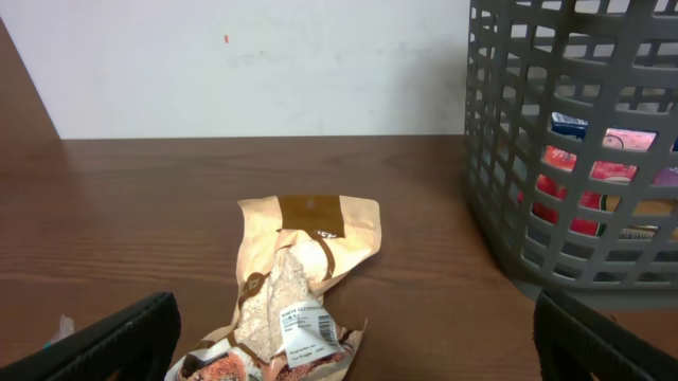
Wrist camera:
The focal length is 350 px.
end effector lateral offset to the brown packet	2.8 cm left
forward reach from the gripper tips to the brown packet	21.1 cm
